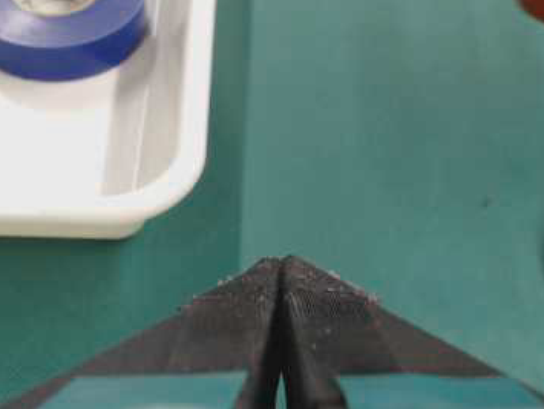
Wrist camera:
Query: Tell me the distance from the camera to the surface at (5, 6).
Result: approximately 0.398 m
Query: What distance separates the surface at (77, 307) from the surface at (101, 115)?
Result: approximately 0.093 m
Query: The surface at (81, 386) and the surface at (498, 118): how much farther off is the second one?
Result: approximately 0.312 m
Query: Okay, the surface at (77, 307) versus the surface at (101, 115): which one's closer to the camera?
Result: the surface at (77, 307)
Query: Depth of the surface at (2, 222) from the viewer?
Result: approximately 0.317 m
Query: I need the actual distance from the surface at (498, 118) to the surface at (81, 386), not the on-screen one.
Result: approximately 0.335 m
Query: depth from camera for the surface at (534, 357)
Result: approximately 0.324 m
